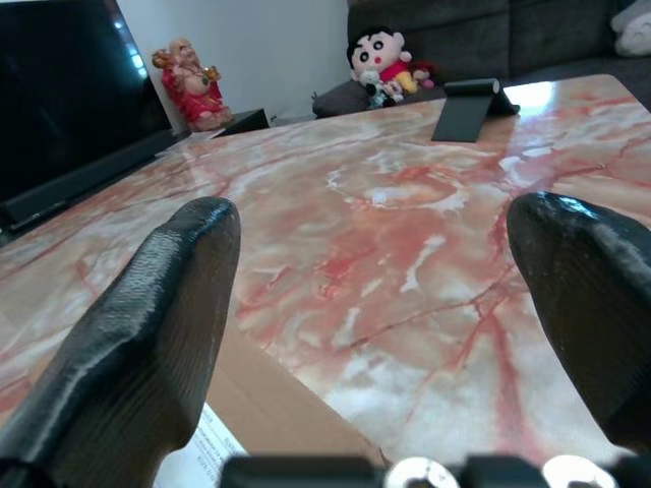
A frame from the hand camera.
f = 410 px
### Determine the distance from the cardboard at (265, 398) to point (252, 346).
Around 5.1 cm.

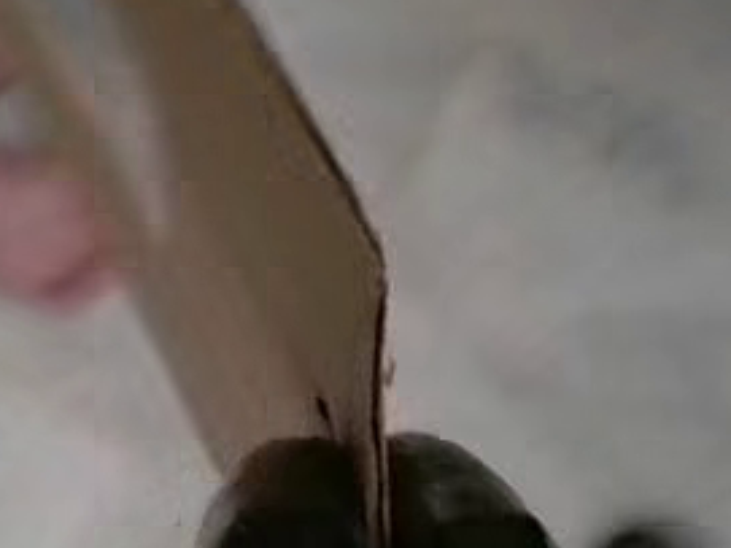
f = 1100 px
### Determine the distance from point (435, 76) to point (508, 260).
Around 12.4 cm.

